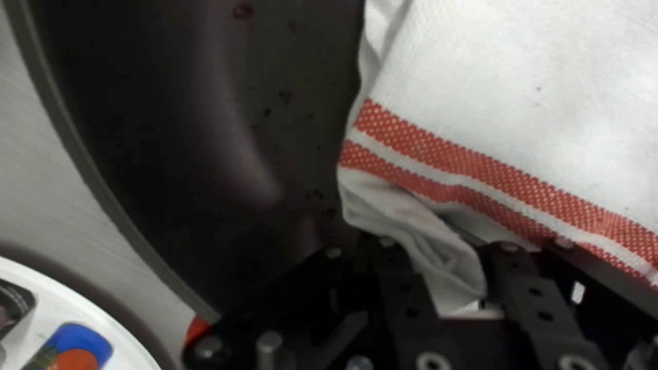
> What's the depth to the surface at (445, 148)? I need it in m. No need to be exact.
around 0.13 metres
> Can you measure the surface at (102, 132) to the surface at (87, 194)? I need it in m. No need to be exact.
around 0.10 metres
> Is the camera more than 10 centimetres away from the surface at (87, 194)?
yes
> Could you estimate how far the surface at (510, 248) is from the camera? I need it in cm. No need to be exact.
around 12 centimetres
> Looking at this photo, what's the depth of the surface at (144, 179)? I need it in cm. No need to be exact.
around 13 centimetres
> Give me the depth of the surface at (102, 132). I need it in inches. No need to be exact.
around 5 inches
